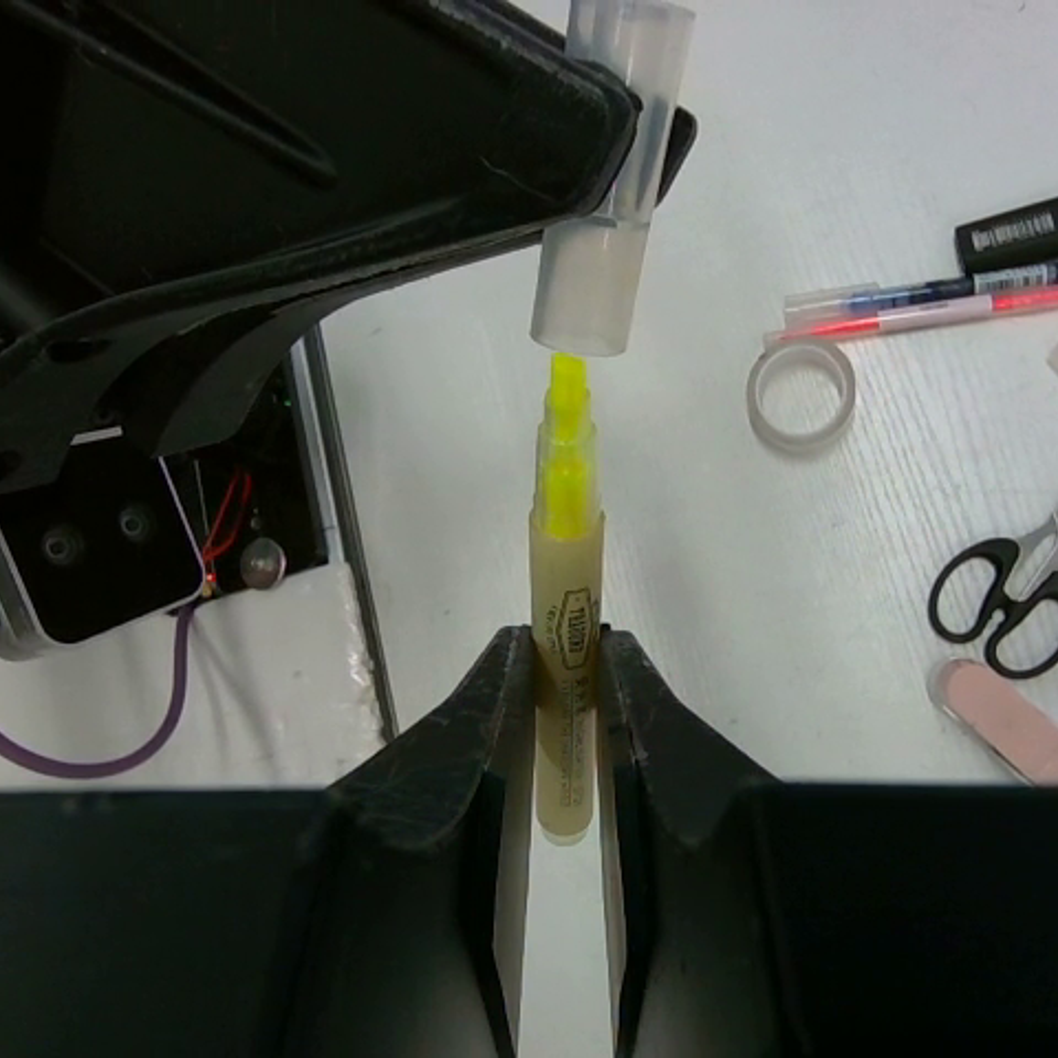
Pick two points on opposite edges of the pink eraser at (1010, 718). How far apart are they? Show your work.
Real span: about 2.4 cm
Opposite edges: (987, 746), (1027, 699)
Span in the image = sqrt((1027 - 987)^2 + (746 - 699)^2) = 62 px
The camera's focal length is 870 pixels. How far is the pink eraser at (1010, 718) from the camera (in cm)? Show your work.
Distance = focal length * real span / span in the image = 870 * 2.4 / 62 = 33.7 cm
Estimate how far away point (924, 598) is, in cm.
38.5
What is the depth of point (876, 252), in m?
0.408
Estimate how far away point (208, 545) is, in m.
0.486
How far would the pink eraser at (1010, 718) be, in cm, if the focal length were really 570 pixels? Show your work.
Distance = focal length * real span / span in the image = 570 * 2.4 / 62 = 22.1 cm
